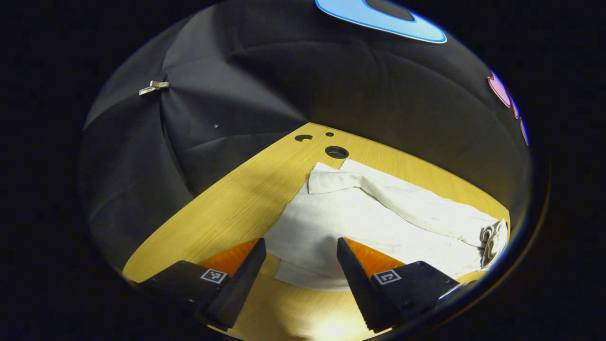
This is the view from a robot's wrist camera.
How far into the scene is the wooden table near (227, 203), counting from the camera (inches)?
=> approximately 7.6 in
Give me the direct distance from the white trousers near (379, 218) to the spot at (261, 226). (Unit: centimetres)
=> approximately 15.8 cm
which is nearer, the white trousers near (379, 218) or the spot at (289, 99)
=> the white trousers near (379, 218)
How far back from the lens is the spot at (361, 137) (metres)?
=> approximately 0.389 m
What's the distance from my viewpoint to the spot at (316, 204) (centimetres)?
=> approximately 20.3 cm
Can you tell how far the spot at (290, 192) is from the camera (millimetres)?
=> approximately 221 mm
